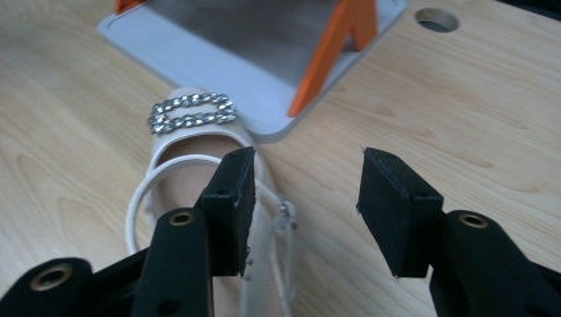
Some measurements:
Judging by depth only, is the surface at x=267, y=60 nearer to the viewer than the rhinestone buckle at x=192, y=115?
No.
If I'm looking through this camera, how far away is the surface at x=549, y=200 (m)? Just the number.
0.208
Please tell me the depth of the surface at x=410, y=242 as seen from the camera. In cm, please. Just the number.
7.4
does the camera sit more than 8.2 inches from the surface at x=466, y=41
Yes.
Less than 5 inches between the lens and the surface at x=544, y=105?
No.
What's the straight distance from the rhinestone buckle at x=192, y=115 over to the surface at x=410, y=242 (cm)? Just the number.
15.4
